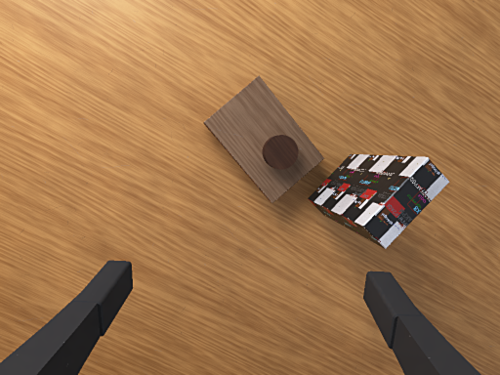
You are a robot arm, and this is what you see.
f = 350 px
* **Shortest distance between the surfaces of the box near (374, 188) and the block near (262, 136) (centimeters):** 2.7
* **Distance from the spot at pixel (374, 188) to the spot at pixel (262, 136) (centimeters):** 13.4
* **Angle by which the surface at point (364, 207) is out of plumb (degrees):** 0
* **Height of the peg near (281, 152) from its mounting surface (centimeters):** 1.5
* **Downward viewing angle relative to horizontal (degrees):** 80
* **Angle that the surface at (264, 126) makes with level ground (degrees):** 0
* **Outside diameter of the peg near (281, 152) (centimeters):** 3.6
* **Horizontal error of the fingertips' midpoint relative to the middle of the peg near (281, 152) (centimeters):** 8.2
